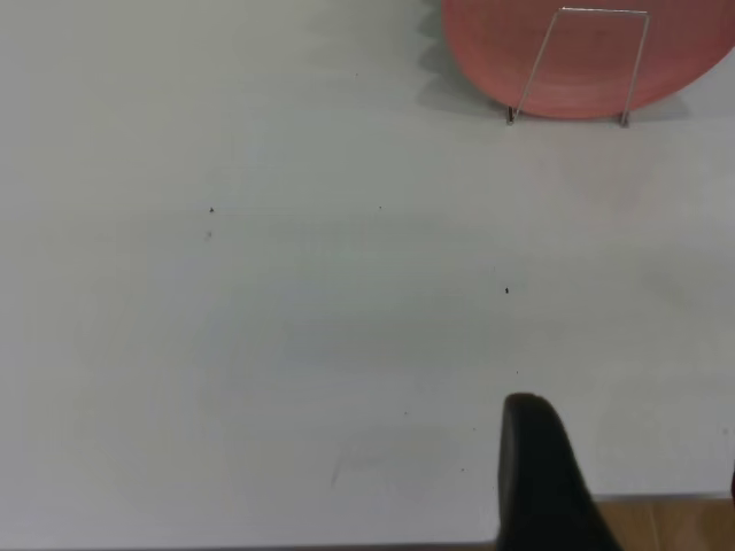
Q: What's the z-distance of the spot at (474, 356) from the camera? Roughly is fine.
A: 45 centimetres.
Q: Which is the more faraway one, the spot at (470, 466) or the spot at (324, 87)?
A: The spot at (324, 87).
Q: What is the depth value of the spot at (443, 179)? Roughly is fine.
A: 51 centimetres.
Q: Is the spot at (216, 22) in front of the spot at (632, 216), as seen from the camera?
A: No.
Q: From the camera, how far is the spot at (262, 401)? Roughly is fine.
A: 44 centimetres.
